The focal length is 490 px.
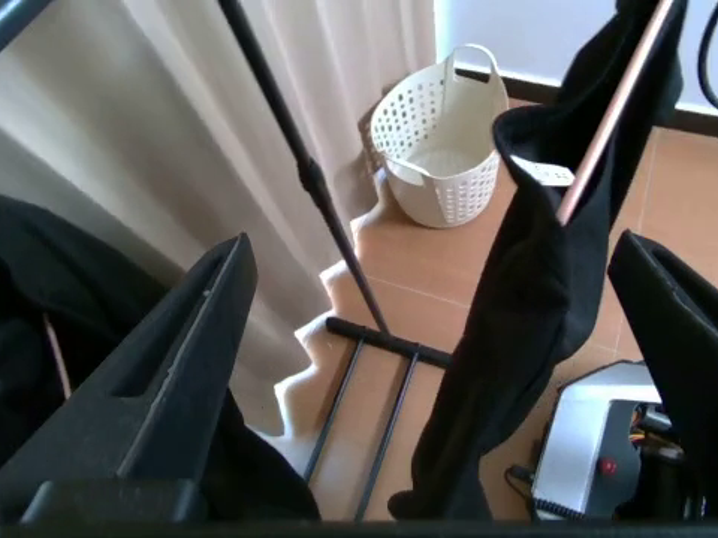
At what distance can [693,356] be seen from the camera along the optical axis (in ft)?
0.356

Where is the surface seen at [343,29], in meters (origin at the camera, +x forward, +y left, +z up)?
(1.028, 0.031, 0.508)

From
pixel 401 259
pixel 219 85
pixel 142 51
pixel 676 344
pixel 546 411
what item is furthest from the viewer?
pixel 401 259

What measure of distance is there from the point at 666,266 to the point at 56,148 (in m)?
0.580

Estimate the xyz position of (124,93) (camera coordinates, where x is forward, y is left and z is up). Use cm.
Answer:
(58.3, 26.9, 20.4)

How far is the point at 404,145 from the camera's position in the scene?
145.0 centimetres

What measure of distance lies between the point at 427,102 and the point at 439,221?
0.351 m

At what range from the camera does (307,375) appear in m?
1.381

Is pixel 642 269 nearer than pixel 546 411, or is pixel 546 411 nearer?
pixel 642 269

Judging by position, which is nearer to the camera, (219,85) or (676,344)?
(676,344)

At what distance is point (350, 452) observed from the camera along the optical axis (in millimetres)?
1263

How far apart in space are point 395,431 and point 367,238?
59.6 centimetres

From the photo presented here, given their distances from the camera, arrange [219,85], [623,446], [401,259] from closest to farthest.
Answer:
[219,85] < [623,446] < [401,259]

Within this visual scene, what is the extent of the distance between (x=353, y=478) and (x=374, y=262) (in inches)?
24.35

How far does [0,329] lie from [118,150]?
0.278 metres

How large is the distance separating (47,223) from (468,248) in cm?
116.3

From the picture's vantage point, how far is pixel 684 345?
0.112m

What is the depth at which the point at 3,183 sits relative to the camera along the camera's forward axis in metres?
0.494

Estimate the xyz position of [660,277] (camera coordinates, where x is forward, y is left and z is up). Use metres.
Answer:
(0.122, -0.080, -0.002)

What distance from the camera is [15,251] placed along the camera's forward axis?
410 millimetres

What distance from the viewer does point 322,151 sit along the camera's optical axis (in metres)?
1.111

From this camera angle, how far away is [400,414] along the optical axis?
1273mm

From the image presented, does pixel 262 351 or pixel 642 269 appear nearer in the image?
pixel 642 269
